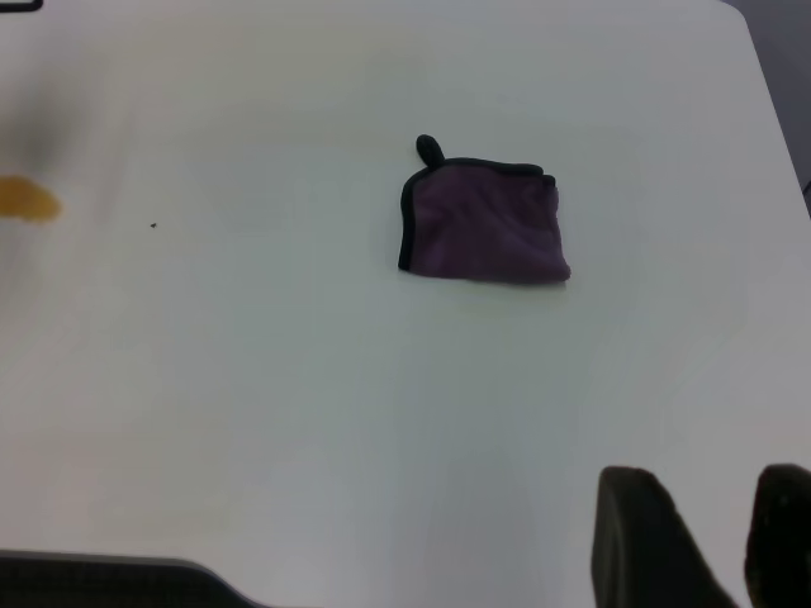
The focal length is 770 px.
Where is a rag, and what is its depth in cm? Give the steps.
Location: (488, 234)
Opposite edges: (400, 203), (557, 218)
Size in pixels = √((557 − 400)² + (218 − 203)²) = 158 px
Physical size ≈ 12.2 cm
Distance = focal length × physical size / size in pixels = 770 × 12.2 / 158 = 59.5 cm
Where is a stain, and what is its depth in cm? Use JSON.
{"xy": [25, 199], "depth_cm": 59.1}
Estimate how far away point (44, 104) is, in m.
0.65
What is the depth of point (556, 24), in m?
0.74
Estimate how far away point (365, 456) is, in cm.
49.8
